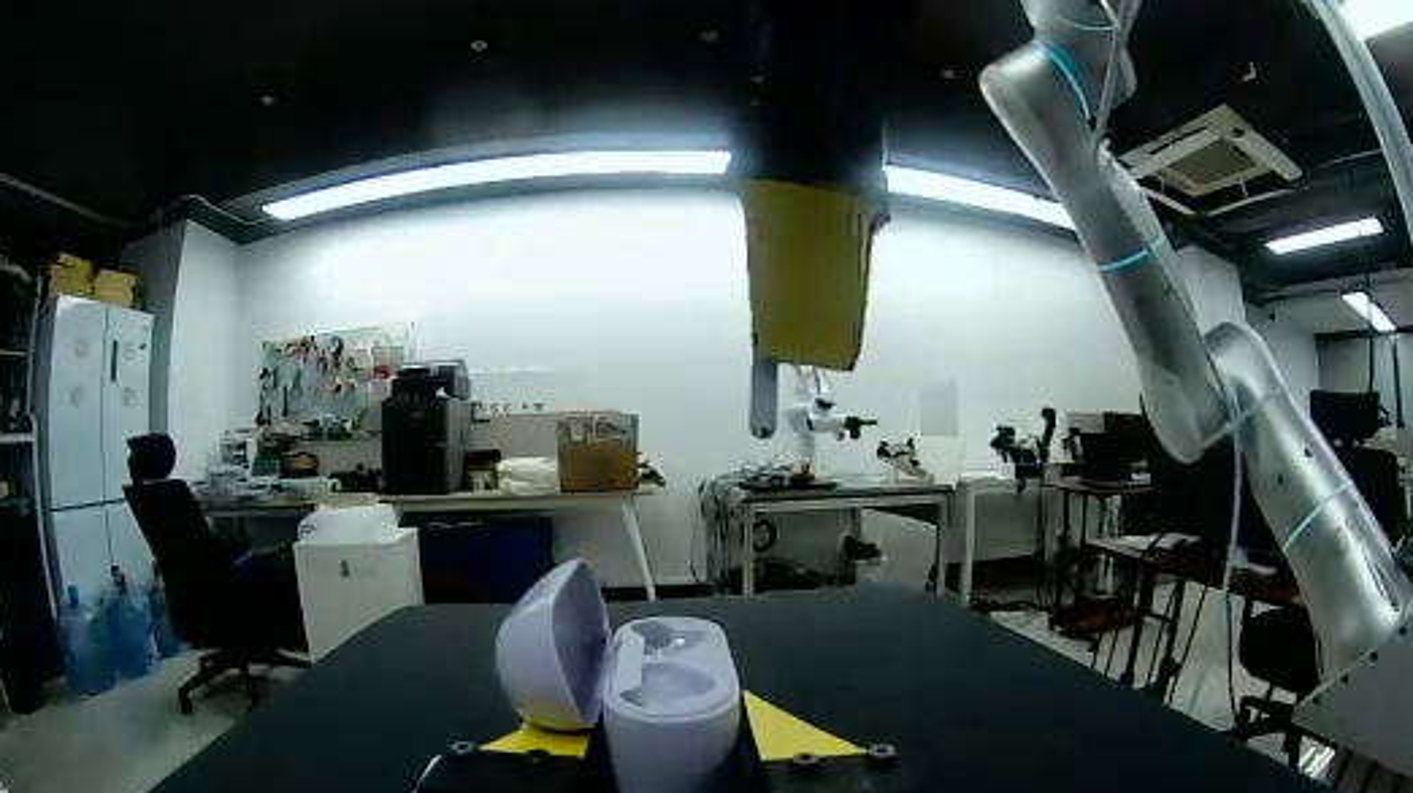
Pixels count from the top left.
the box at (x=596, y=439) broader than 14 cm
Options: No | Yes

Yes

